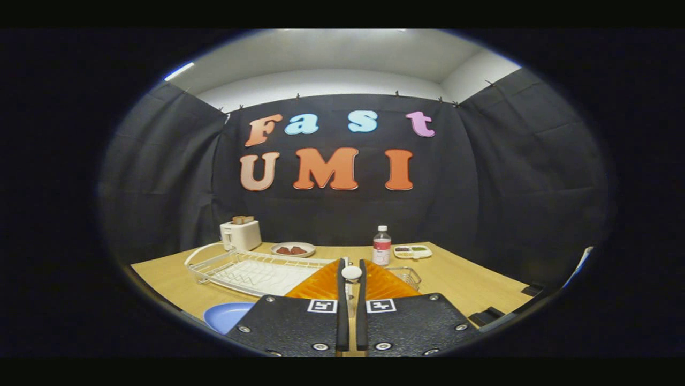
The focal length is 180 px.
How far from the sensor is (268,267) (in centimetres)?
51.8

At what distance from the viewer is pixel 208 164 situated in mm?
897

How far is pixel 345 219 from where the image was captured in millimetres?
918

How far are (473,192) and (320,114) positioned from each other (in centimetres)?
107.3

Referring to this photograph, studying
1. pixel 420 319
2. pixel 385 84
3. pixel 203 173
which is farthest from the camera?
pixel 385 84

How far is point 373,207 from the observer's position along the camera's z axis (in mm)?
913

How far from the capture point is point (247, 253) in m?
0.529

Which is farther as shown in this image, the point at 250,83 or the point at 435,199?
the point at 250,83

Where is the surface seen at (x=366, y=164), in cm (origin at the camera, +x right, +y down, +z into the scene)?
(10.6, -21.7, 91.7)

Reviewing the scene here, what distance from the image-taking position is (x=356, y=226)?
3.003 feet

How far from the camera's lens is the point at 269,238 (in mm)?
938

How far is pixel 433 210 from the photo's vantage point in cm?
90.3

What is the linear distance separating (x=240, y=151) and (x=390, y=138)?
3.104 feet

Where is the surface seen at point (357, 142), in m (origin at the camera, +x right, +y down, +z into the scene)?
(0.062, -0.363, 0.922)

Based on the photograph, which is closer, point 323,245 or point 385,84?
point 323,245

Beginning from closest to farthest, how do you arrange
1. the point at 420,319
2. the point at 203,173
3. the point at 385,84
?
1. the point at 420,319
2. the point at 203,173
3. the point at 385,84

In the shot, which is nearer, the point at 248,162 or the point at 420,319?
the point at 420,319

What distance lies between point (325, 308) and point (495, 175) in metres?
1.090

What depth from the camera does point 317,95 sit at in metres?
1.038

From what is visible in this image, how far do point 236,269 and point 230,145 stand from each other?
937mm

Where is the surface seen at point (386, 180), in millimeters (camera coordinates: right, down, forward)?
(214, -118, 911)

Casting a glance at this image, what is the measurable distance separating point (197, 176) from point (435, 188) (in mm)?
1478

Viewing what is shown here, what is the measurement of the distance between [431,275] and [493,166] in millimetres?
792
